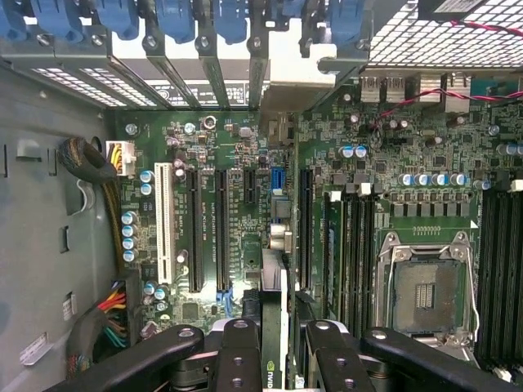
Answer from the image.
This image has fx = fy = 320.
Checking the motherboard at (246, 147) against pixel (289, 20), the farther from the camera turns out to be the motherboard at (246, 147).
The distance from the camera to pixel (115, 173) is 0.195 m.
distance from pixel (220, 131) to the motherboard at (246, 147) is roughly 0.022 m
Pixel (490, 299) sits 0.252 m from the camera.
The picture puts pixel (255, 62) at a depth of 0.134 m.
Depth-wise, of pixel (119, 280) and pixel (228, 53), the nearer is pixel (228, 53).
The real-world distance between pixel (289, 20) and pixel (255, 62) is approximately 0.021 m.
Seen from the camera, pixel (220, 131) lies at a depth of 0.234 m.
